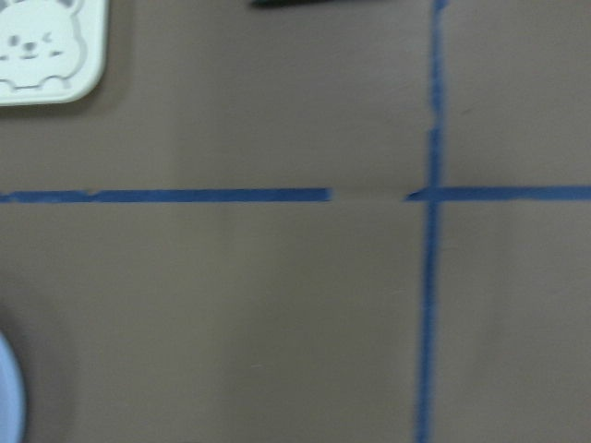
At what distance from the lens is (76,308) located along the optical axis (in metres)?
0.343

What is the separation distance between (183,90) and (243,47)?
0.058 metres

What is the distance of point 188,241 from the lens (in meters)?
0.331

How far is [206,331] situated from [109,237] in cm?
10.9

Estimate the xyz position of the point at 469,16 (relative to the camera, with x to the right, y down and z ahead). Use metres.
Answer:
(0.124, -0.147, 0.307)

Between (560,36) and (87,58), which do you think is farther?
(87,58)

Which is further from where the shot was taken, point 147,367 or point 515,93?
point 147,367

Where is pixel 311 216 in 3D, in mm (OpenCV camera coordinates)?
(11, -3, 317)

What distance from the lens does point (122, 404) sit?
1.096 feet

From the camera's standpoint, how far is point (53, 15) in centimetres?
35.1

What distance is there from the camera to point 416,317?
303 millimetres

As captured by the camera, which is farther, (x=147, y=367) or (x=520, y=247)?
(x=147, y=367)

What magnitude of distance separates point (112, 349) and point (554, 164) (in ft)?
1.167

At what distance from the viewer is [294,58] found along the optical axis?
1.064 feet

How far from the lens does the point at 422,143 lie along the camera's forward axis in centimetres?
30.8

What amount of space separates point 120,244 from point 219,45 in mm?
175

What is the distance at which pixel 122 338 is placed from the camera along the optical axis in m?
0.336

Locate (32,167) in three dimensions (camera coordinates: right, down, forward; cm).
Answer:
(-22.0, -4.4, 35.5)

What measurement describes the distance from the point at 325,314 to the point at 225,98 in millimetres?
181

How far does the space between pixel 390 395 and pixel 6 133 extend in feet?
1.225

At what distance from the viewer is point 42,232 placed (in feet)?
1.152
